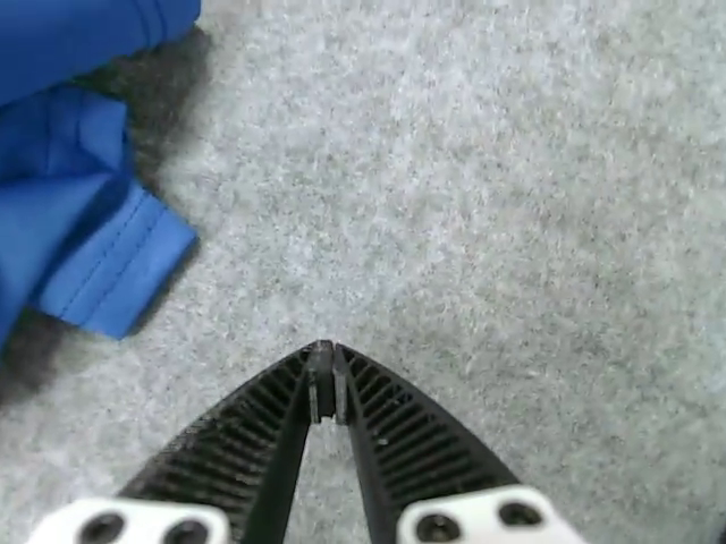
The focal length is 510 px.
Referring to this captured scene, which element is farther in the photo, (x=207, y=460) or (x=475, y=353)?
(x=475, y=353)

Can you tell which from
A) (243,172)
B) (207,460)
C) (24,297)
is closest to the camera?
(207,460)

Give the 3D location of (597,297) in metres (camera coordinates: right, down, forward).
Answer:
(0.076, 0.010, 0.160)

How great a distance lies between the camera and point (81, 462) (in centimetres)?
14.3

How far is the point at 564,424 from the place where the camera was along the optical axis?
0.513 feet

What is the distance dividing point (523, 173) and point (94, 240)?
0.410 feet

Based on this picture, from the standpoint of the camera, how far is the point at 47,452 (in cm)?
14.3

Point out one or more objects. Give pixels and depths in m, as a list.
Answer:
- crumpled blue shirt [79,226]: 0.132 m

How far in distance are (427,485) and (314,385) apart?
1.60 inches

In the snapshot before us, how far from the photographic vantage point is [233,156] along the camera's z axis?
15.2cm

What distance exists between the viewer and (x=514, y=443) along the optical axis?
0.155 meters

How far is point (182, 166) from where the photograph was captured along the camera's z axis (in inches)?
5.94

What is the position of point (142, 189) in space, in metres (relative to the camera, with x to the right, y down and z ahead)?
(-0.057, -0.021, 0.141)

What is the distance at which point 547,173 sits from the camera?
0.161m

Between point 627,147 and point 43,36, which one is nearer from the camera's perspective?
point 43,36

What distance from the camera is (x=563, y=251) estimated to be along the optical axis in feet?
0.525

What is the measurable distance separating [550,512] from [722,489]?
0.418 feet

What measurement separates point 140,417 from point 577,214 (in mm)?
143
